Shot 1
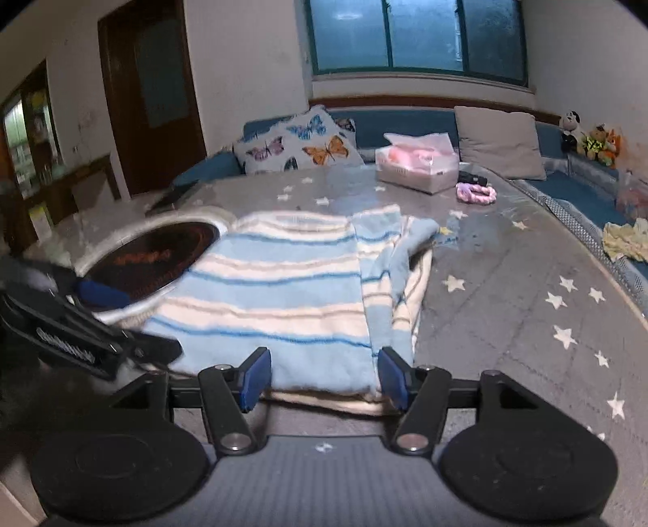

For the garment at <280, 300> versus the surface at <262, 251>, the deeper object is the surface at <262, 251>.
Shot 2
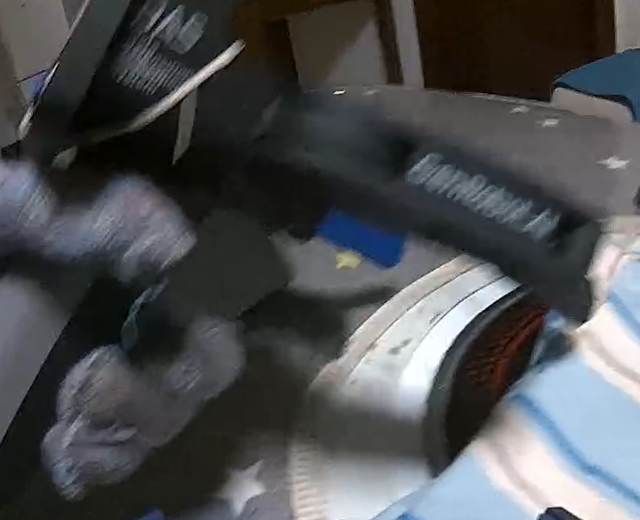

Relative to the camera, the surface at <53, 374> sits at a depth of 0.147 m.
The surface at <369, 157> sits 0.136 m from the camera.
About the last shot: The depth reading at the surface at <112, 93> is 0.126 m.
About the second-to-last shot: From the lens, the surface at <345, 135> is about 1.635 m away.
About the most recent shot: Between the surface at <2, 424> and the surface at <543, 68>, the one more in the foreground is the surface at <2, 424>.
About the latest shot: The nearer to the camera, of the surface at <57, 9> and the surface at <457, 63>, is the surface at <457, 63>.
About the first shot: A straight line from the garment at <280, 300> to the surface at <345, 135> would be 1.663 m long.
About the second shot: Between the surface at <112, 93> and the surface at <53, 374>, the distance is 0.075 m.
